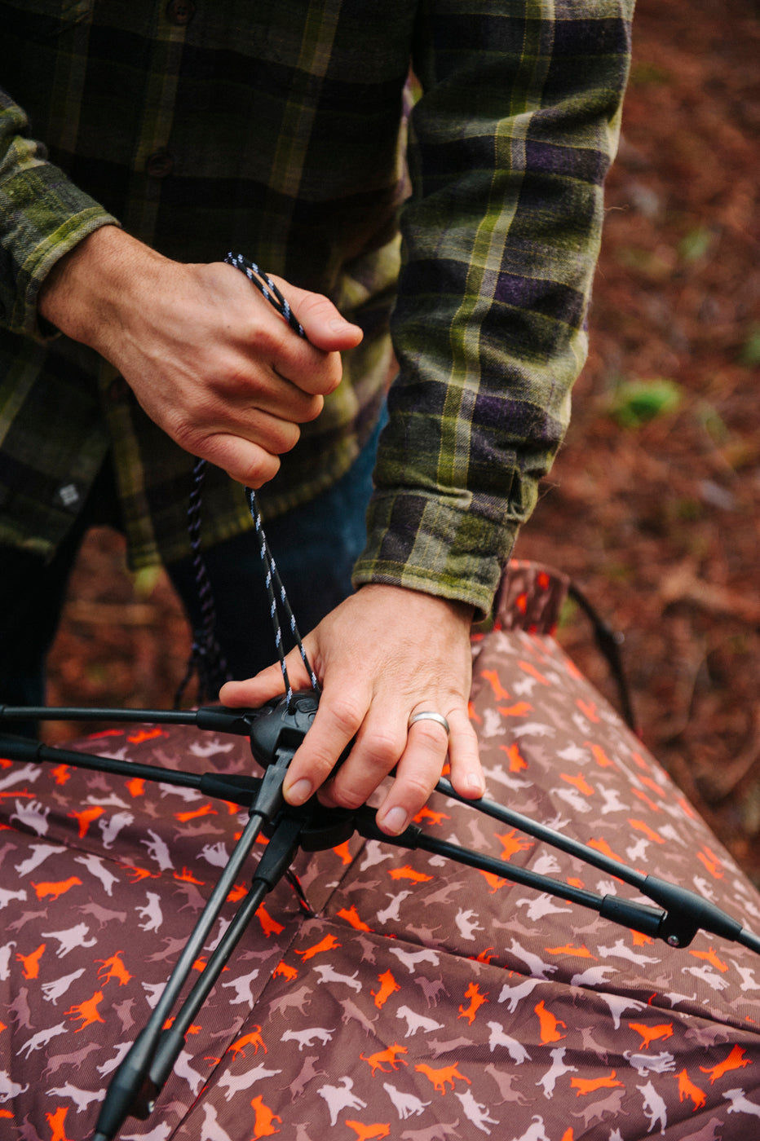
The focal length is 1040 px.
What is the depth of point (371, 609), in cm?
68.0
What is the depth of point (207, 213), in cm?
82.2
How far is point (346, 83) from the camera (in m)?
0.769
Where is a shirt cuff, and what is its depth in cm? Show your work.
Location: (435, 549)
Edge pixels: (368, 533), (505, 565)
Apparent size = √((505 − 368)² + (565 − 533)²) = 141 px
Physical size ≈ 9.5 cm
Distance from the camera = focal length × physical size ÷ apparent size = 1040 × 9.5 ÷ 141 = 70.1 cm
